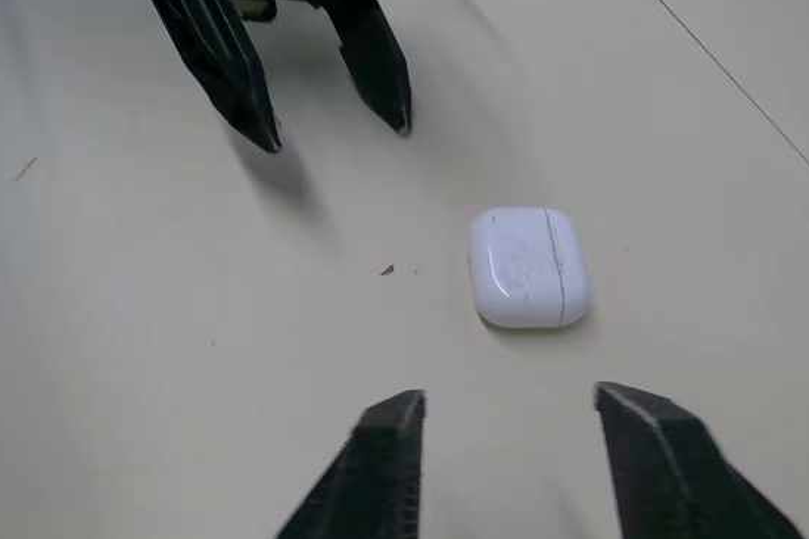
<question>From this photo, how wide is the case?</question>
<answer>~42 millimeters</answer>
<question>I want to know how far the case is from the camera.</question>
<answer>~209 millimeters</answer>
